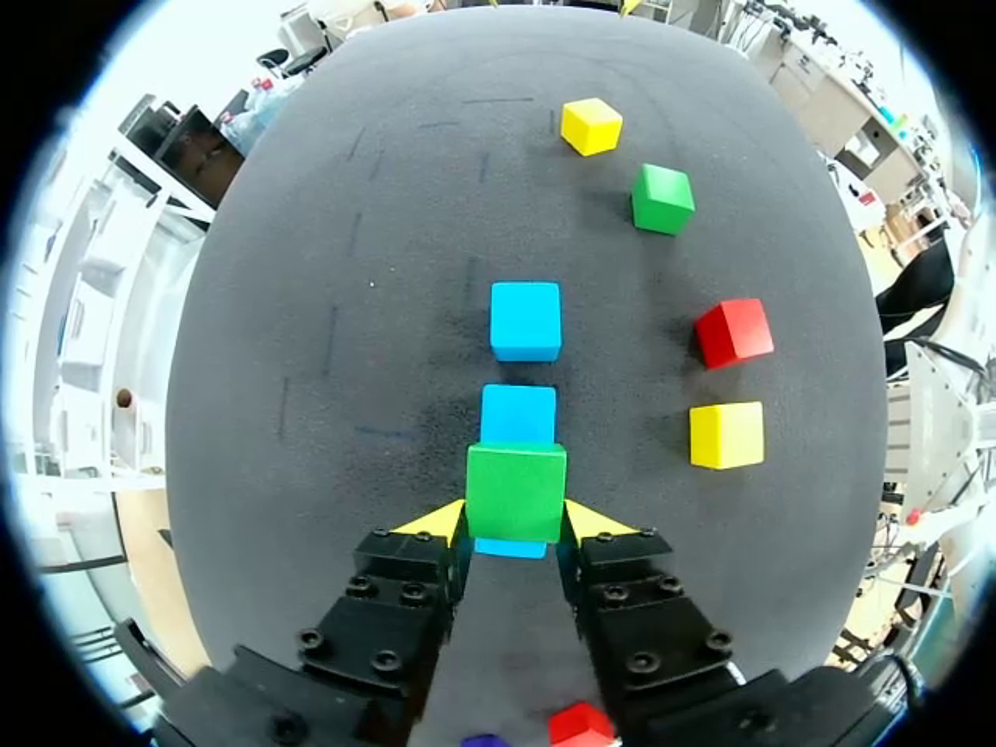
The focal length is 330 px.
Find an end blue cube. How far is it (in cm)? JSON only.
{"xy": [523, 307], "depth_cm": 14.0}
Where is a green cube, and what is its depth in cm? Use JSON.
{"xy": [517, 481], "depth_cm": 9.6}
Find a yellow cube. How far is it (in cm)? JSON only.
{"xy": [727, 431], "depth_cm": 12.9}
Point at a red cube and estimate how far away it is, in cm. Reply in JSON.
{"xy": [735, 335], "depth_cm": 13.4}
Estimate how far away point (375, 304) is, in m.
0.177
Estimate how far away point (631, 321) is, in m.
0.169
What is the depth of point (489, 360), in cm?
16.9
